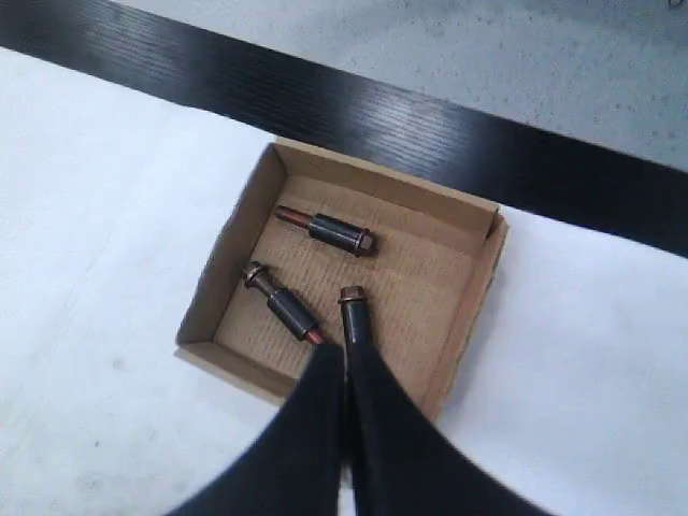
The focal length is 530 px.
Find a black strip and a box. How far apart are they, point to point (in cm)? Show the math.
Black strip: pixel (512, 163), depth ≈ 37.8 cm
Box: pixel (428, 274), depth ≈ 36.2 cm
Offset across the image ≈ 10.0 cm
Depth offset = 37.8 − 36.2 = 1.6 cm
Total distance = √(offset across the image² + depth offset²) = √(10.0² + 1.6²) = 10.1 cm
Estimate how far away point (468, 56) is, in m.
1.196
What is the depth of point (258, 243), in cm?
38.6
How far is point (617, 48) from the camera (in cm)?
114.4
